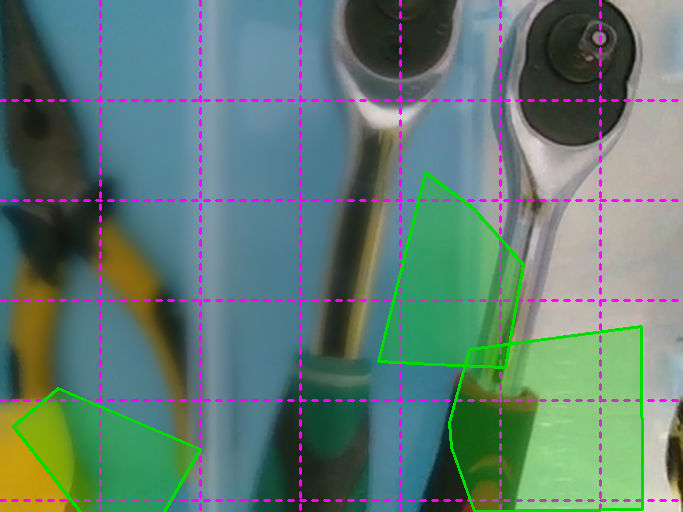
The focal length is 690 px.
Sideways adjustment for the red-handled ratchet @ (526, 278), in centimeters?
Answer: 3.3 right
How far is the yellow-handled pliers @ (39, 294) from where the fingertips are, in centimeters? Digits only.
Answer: 14.7
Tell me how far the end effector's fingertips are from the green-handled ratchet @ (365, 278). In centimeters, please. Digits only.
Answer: 4.9
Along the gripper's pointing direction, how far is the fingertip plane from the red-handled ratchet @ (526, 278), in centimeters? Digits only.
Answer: 5.0
